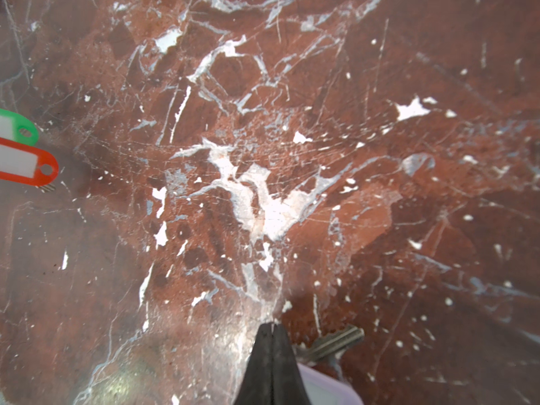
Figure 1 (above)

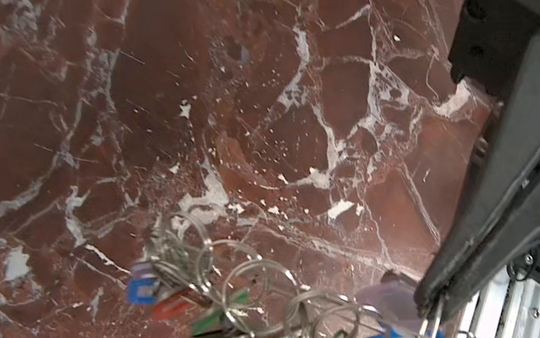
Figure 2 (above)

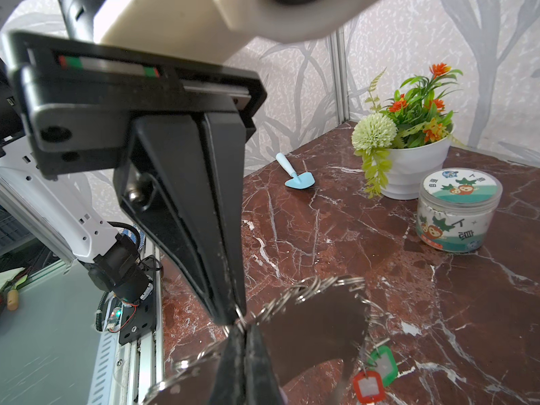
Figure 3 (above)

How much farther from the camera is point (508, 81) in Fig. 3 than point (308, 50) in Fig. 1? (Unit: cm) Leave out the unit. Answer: 35.6
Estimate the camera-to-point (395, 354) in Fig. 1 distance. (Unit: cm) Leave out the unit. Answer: 9.0
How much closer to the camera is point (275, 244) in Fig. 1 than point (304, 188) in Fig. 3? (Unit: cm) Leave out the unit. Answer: 48.5
